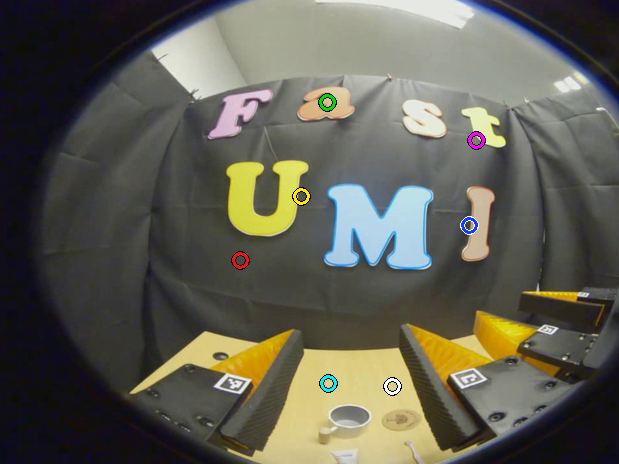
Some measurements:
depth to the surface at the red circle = 793 mm
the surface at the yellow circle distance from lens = 760 mm
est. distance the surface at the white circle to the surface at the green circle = 1270 mm
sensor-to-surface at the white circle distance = 402 mm
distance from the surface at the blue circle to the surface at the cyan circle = 819 mm
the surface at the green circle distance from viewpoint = 767 mm
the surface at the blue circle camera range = 616 mm
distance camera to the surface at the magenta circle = 602 mm
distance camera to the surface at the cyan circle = 451 mm
